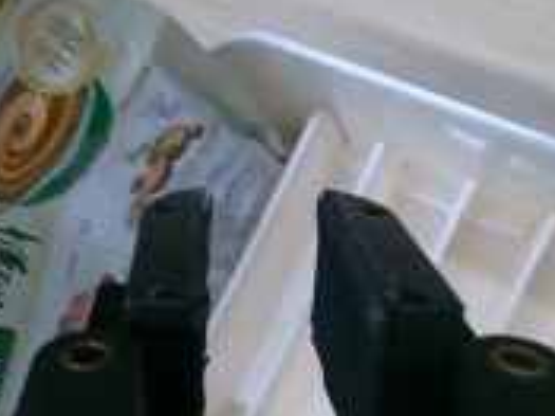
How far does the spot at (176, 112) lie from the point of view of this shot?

~191mm

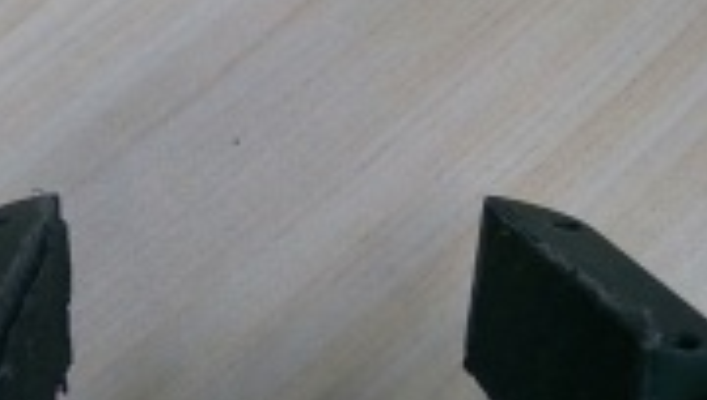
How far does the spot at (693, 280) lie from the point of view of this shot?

~140mm

